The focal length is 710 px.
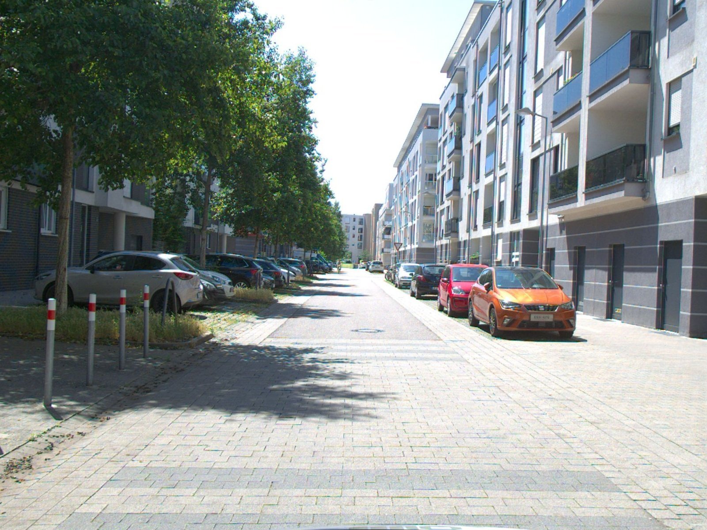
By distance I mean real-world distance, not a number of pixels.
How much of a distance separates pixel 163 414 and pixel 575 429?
3.96 meters

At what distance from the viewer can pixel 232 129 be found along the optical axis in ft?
42.7

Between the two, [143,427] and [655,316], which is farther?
[655,316]

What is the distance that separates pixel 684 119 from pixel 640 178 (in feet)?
6.40

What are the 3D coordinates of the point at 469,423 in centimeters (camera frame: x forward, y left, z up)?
(681, -111, -145)

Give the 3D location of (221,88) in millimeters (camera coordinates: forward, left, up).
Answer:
(13529, 2499, 3181)

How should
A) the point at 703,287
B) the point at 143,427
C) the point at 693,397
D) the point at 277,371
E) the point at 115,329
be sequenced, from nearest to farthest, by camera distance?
the point at 143,427 < the point at 693,397 < the point at 277,371 < the point at 115,329 < the point at 703,287

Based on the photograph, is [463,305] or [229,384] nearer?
[229,384]

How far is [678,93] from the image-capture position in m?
17.2

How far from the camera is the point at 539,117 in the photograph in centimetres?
2809

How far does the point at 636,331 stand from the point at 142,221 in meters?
26.4

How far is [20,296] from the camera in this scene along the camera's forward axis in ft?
69.8

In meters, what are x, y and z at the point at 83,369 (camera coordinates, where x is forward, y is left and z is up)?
(9.43, 3.54, -1.30)

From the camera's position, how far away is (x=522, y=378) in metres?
9.59

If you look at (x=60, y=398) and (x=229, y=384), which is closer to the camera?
(x=60, y=398)

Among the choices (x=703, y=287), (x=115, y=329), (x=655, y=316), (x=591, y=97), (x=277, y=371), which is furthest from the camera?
(x=591, y=97)

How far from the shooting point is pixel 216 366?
10.3 m

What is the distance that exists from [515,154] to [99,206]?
62.7 feet

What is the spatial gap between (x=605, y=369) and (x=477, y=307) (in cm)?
651

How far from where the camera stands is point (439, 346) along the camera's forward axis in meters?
13.4

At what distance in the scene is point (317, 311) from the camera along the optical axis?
73.0 feet

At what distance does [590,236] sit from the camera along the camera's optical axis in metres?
22.8

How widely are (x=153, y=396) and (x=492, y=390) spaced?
4039mm
